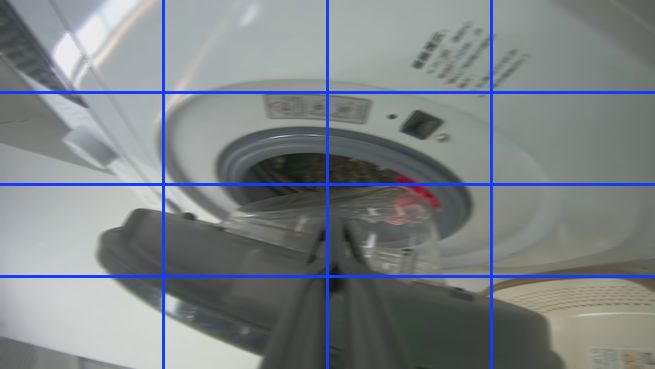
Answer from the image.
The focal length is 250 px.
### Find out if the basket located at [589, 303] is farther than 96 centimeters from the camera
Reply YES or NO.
NO

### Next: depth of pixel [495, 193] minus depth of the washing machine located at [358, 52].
approx. 12.4 centimeters

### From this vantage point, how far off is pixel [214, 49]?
approx. 14.4 centimeters

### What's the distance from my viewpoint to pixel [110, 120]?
approx. 24.2 centimeters

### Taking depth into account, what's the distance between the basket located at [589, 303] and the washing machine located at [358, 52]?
approx. 55.6 centimeters

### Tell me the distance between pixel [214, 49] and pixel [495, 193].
approx. 27.3 centimeters

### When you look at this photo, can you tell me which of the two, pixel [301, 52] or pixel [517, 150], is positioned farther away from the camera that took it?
pixel [517, 150]

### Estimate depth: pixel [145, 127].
approx. 23.9 centimeters

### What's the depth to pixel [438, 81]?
approx. 13.4 centimeters

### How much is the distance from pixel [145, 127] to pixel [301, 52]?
approx. 19.2 centimeters

